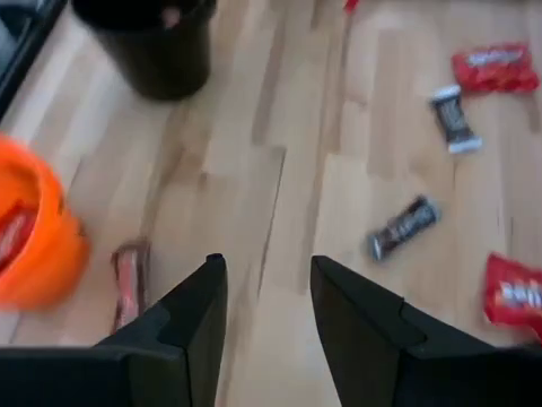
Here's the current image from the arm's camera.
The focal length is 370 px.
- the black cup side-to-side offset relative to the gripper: Left by 8.8 cm.
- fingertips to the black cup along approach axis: 29.7 cm.
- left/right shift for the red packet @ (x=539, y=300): Right by 24.7 cm.
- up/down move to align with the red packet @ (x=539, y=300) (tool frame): Down by 12.4 cm.
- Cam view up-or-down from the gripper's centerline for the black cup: Up.
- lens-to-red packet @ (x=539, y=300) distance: 30.8 cm.
